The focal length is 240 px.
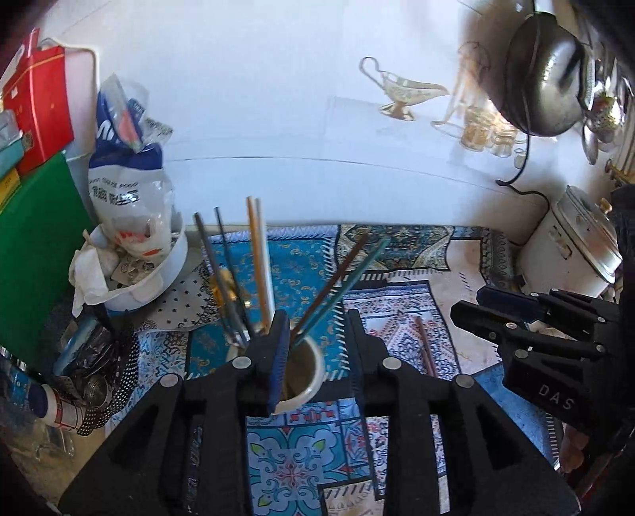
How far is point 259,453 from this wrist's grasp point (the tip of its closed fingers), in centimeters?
22.4

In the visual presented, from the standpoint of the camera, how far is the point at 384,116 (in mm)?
284

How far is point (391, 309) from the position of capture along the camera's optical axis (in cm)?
37.6

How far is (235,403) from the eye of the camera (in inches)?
2.36

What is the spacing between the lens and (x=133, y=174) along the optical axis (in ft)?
0.631

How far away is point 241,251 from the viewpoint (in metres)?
0.411

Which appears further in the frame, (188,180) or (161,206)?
(188,180)

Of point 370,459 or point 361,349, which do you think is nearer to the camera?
point 361,349

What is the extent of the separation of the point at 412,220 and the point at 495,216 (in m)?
0.216

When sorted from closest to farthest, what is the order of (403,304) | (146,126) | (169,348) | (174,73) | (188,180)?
(146,126) → (174,73) → (169,348) → (188,180) → (403,304)

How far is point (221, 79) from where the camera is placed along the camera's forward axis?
226 millimetres

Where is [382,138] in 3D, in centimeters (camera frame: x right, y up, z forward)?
(9.1, 16.5, 30.9)

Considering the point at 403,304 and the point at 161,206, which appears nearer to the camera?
the point at 161,206

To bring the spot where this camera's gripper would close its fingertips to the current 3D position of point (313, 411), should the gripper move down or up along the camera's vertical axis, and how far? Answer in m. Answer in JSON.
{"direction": "down", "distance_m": 0.157}

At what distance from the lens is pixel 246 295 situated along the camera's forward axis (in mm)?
360

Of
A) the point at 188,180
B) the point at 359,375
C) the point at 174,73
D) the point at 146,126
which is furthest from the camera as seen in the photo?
the point at 188,180

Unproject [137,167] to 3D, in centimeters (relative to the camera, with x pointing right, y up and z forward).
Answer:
(-18.6, 9.1, 18.8)

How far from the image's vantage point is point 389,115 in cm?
28.2

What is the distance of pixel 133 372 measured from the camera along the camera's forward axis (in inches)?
8.11

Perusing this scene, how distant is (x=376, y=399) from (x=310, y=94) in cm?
31.4

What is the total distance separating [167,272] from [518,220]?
0.697 m

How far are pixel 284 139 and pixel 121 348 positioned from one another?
1.174 ft

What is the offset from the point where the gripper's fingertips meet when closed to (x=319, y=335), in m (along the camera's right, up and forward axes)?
(0.002, -0.078, 0.202)

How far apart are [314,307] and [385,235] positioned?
0.809 ft

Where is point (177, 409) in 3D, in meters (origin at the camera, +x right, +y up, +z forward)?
(-0.044, -0.049, 0.056)

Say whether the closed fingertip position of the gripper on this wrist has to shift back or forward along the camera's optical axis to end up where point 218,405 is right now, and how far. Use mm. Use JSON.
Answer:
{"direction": "back", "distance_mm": 72}

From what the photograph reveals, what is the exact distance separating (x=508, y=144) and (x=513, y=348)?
0.401 m
